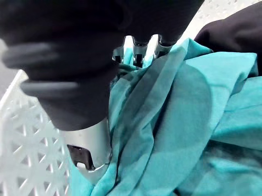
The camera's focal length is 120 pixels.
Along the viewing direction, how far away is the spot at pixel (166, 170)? ~7.6 centimetres
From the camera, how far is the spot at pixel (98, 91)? ~5.8 centimetres
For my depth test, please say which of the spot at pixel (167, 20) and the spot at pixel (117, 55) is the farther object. The spot at pixel (117, 55)
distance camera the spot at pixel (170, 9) ~6.5 centimetres
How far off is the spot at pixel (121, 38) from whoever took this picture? ~6.1 centimetres
